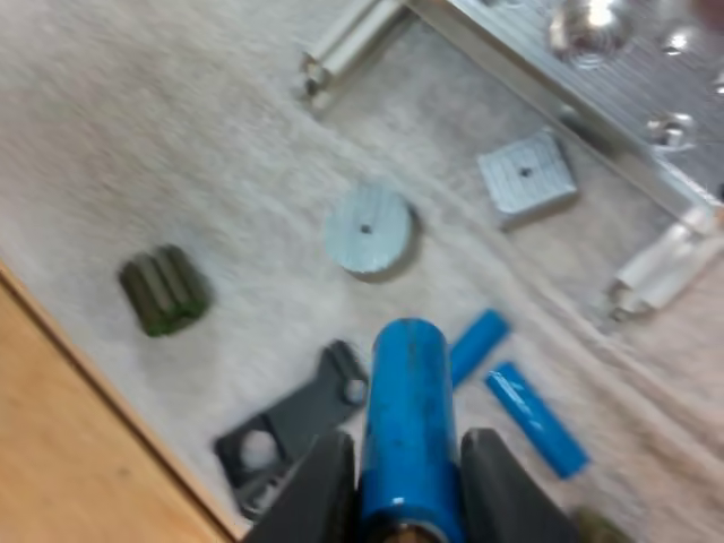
Seen from the camera, the black bracket near (287, 430) lies at a depth of 38 cm.
Between pixel (701, 140) and pixel (80, 494), the object deeper in the scene is pixel (80, 494).
The depth of pixel (399, 53) is 42 cm.
The Euclidean distance from pixel (346, 119) to pixel (231, 263) measures 11 cm.
Pixel (346, 119) has a depth from the camera of 42 cm.
The depth of pixel (80, 36) exceeds that of pixel (231, 263) by 7 cm.
The scene depth at pixel (232, 154) is 44 cm.
Going straight from the black bracket near (287, 430) to pixel (399, 53) covers 23 cm.
